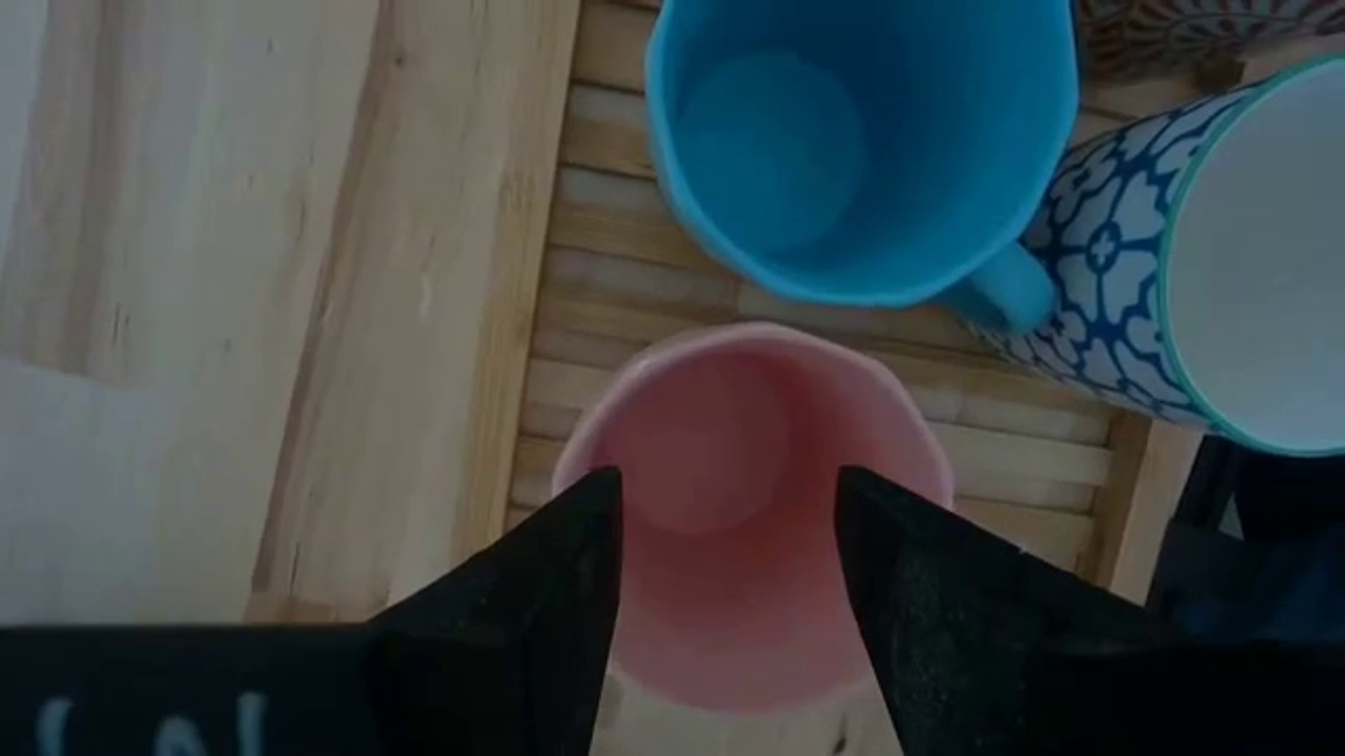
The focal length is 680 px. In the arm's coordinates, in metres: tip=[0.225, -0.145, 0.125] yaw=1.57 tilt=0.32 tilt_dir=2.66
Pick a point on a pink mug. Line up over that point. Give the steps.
Pink mug: at (734, 494)
Going straight down, the gripper lands at: (658, 420)
Offset right in the picture: about 0.026 m
Offset up in the picture: about -0.025 m
Picture right, in the arm's axes = (cos(yaw), sin(yaw)) = (cos(1.57), sin(1.57)) = (0.001, 1.000)
Picture up, in the arm's axes = (-sin(yaw), cos(yaw)) = (-1.000, 0.001)
Move = offset right * picture right + offset up * picture up = 0.026 * (0.001, 1.000) + (-0.025) * (-1.000, 0.001) = (0.025, 0.026) m
Target = tip + move = (0.225, -0.145) + (0.025, 0.026) = (0.250, -0.119) m
Distance to move = sqrt(0.025^2 + 0.026^2) = 0.036 m
Already lined up (within 0.02 m)? 0.036 >= 0.02, so no
